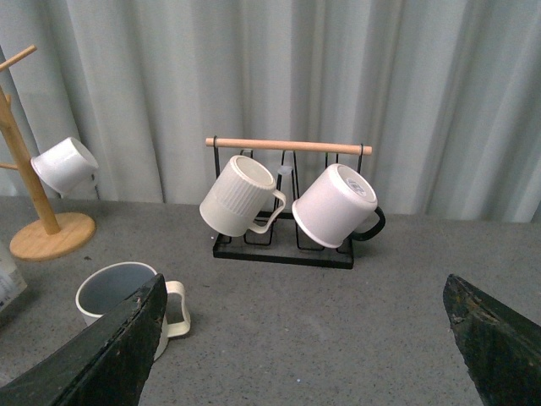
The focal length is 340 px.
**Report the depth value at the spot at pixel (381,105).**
61.4 cm.

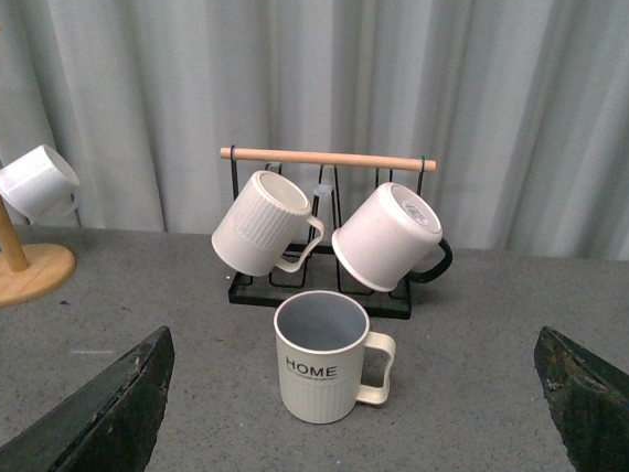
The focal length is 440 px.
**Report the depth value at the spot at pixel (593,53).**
56.0 cm.

